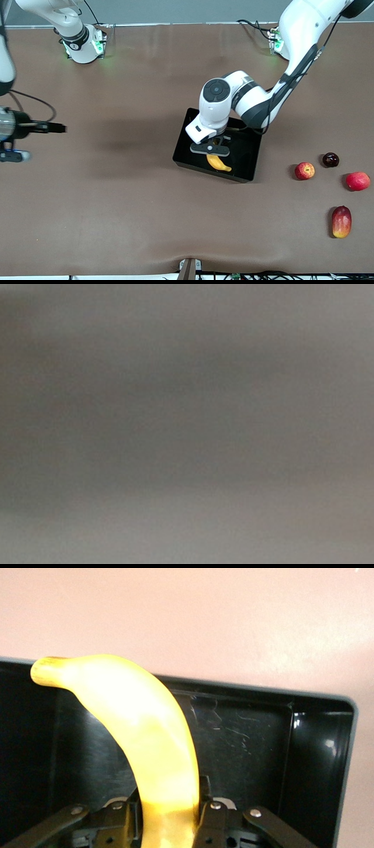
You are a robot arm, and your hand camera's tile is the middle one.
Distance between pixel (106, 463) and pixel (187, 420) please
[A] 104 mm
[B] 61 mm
[A]
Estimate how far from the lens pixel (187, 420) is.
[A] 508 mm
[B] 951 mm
[A]
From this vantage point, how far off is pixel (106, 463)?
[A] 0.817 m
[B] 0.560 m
[B]
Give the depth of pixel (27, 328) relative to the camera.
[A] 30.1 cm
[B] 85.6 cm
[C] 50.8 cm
[C]
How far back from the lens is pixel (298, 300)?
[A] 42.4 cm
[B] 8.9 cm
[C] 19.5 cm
[A]
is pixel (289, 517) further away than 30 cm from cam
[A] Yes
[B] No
[A]
